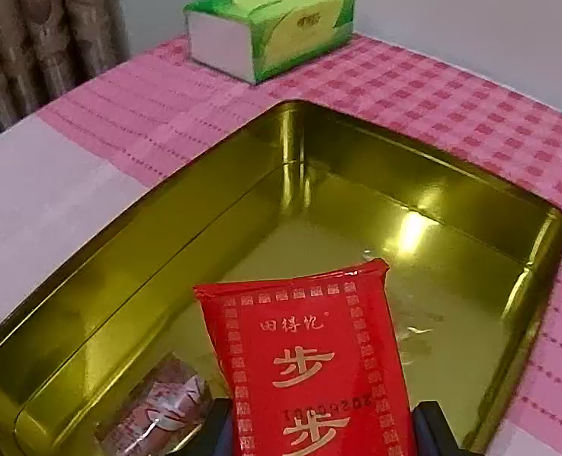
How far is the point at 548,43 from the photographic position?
0.343 m

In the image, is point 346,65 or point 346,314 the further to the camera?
point 346,65

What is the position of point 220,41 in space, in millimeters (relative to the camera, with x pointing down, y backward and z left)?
(-166, -391, 55)

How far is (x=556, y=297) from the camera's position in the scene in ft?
0.734

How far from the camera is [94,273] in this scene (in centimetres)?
20.5

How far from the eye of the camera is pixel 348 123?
0.262 meters

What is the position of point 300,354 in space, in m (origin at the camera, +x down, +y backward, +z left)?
(0.034, -0.124, -0.005)

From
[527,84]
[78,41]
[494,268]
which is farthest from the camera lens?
[78,41]

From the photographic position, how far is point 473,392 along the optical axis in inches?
7.43

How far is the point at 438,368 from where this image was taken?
0.198 metres

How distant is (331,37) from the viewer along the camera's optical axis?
0.429 metres

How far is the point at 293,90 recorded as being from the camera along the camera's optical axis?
0.381 metres

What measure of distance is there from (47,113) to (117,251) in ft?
0.850

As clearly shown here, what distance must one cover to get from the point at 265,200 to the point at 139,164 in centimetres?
10.5

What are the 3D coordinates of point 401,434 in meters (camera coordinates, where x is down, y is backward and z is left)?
(0.050, -0.104, -0.029)

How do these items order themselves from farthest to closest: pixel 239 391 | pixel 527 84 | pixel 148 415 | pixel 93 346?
pixel 527 84 → pixel 93 346 → pixel 148 415 → pixel 239 391

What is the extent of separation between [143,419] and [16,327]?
7.1 cm

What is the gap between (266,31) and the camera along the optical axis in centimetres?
36.6

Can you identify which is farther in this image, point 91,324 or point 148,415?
point 91,324

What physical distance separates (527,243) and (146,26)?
73.8 centimetres

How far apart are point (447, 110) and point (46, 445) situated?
36.1 cm

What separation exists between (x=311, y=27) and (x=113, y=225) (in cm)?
28.6

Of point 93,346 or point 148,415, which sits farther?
point 93,346
